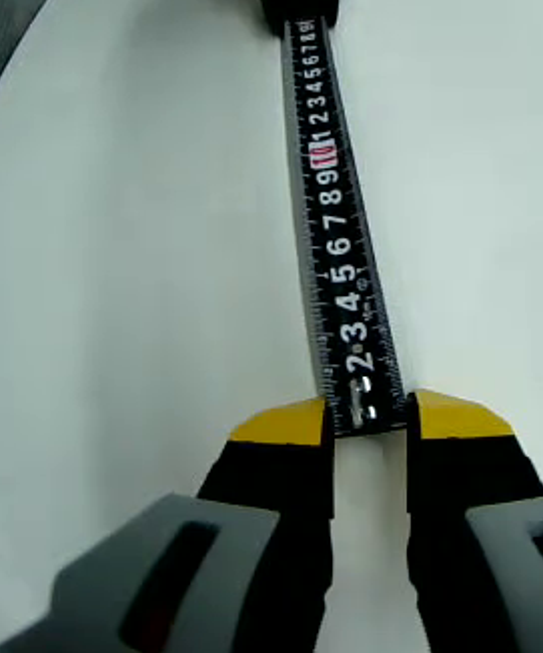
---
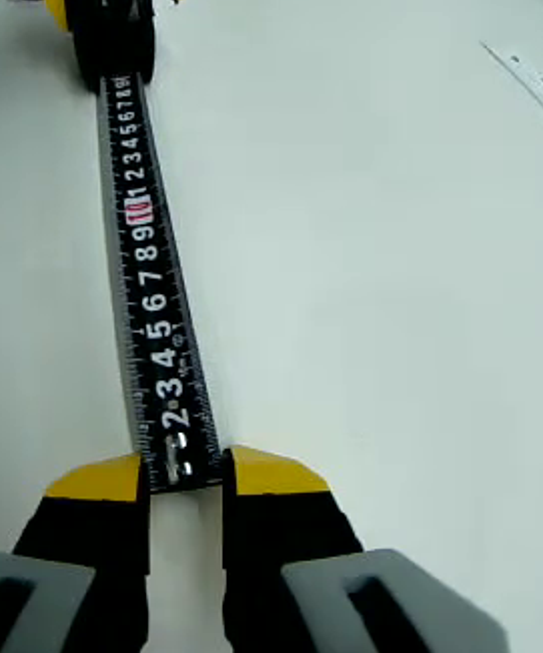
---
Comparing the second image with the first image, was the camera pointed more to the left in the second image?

No

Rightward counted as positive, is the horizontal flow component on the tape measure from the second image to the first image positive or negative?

Positive

